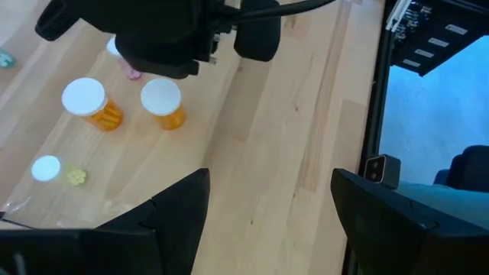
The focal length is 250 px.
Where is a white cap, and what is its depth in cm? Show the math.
Location: (160, 94)
Edge pixels: (140, 97), (181, 97)
Span in pixels = 181 - 140 = 41 px
Physical span ~ 4.5 cm
Distance from the camera = focal length * physical span / span in pixels = 250 * 4.5 / 41 = 27.4 cm
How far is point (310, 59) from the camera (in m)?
0.461
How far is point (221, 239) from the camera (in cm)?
34.8
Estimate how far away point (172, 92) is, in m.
0.285
